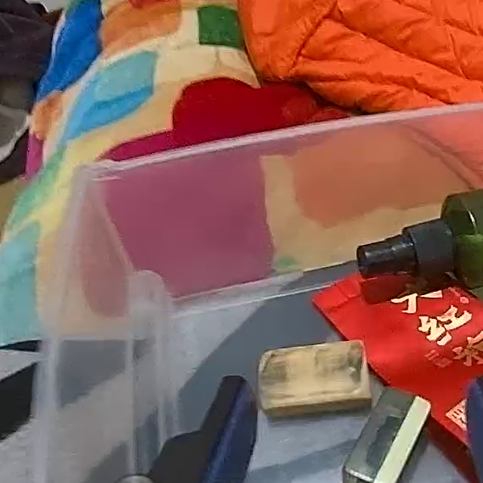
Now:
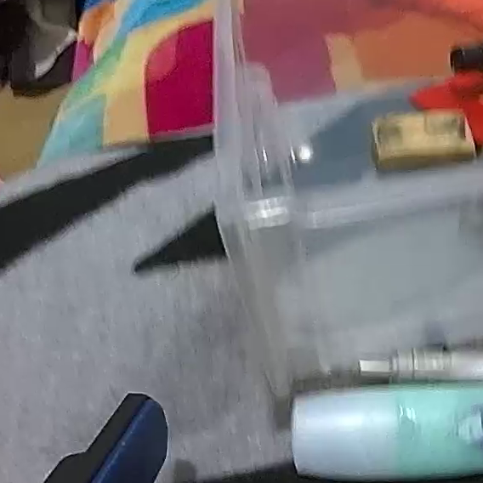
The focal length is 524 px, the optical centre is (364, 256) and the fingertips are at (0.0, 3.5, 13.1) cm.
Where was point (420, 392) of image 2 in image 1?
out of view
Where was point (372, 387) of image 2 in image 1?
out of view
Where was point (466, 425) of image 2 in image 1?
out of view
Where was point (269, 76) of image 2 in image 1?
[161, 279]
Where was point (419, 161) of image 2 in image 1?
[307, 410]
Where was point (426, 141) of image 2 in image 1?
[314, 386]
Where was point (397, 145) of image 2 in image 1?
[282, 392]
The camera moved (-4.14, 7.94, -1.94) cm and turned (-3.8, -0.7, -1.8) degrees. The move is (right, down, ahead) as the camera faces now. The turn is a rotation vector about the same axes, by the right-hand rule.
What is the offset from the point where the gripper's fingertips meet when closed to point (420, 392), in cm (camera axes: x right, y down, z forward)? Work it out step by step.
Same point in image 1: out of view, so can't triangulate
Estimated depth: about 13.6 cm
Right of the camera = (x - centre x) * depth / focal length = (420 - 364) * 13.6 / 524 = 1.5 cm
Down from the camera = (y - centre y) * depth / focal length = (392 - 256) * 13.6 / 524 = 3.5 cm
From the fingertips = (right, down, depth) - fingertips = (1.5, 3.5, 13.6) - (0.0, 3.5, 13.1) = (1.5, 0.0, 0.5) cm
Between the fingers? yes
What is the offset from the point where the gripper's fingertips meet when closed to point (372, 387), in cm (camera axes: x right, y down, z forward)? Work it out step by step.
Same point in image 1: out of view, so can't triangulate
Estimated depth: about 15.2 cm
Right of the camera = (x - centre x) * depth / focal length = (372 - 364) * 15.2 / 524 = 0.2 cm
Down from the camera = (y - centre y) * depth / focal length = (387 - 256) * 15.2 / 524 = 3.8 cm
From the fingertips = (right, down, depth) - fingertips = (0.2, 3.8, 15.2) - (0.0, 3.5, 13.1) = (0.2, 0.3, 2.1) cm
Between the fingers? no
